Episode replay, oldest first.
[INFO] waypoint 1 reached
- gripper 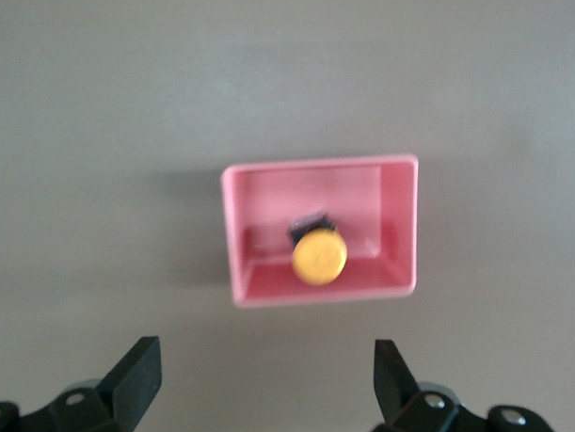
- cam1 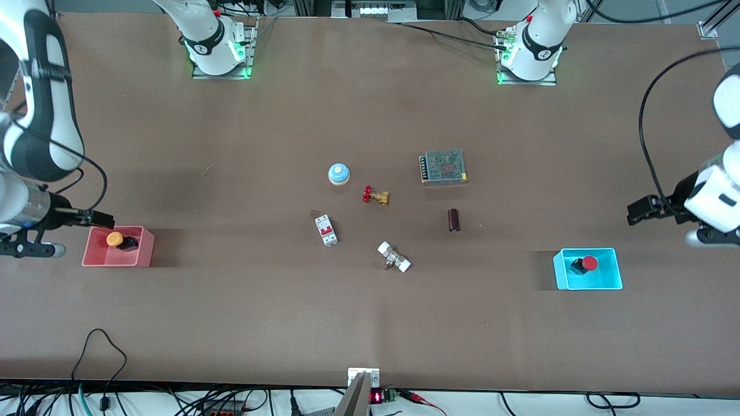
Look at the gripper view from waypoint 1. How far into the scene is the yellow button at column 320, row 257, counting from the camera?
26.7cm
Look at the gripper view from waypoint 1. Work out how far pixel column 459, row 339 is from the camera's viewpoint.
37.9cm
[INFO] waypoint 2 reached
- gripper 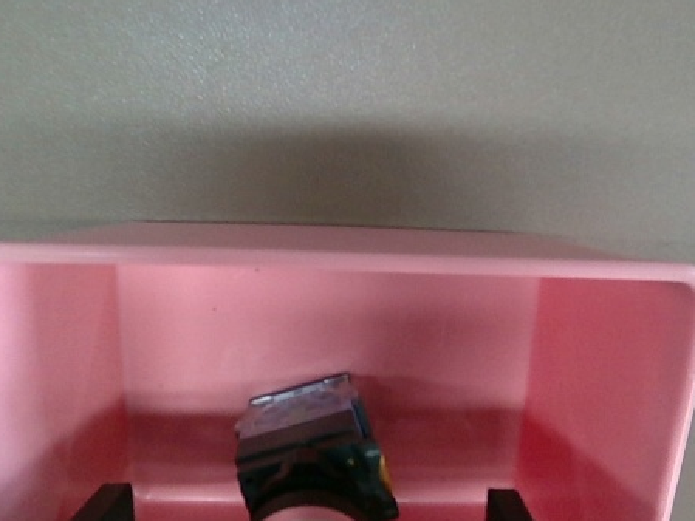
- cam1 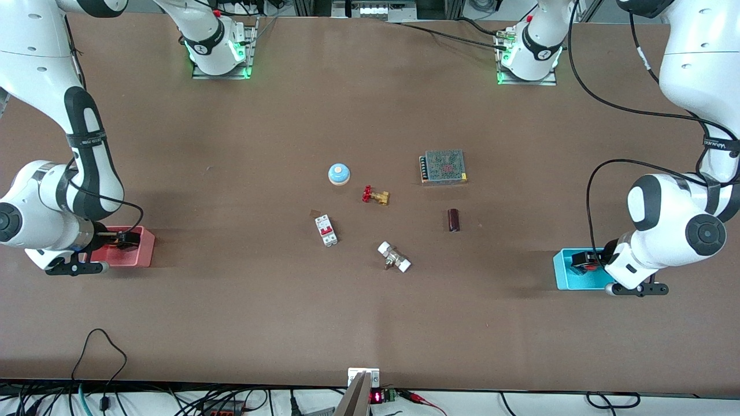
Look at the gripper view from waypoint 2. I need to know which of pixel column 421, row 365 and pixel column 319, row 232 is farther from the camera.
pixel column 421, row 365
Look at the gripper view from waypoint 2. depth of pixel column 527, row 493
19.0cm
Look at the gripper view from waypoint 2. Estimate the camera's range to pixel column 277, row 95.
17.0cm
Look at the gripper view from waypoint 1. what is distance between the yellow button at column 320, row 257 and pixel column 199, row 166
14.4cm
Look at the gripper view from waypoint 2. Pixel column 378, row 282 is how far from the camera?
18.1cm
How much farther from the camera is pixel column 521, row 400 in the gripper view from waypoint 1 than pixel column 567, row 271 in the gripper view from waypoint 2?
28.4cm
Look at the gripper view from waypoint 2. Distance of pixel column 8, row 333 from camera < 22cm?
yes
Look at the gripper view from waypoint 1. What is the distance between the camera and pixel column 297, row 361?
37.7cm
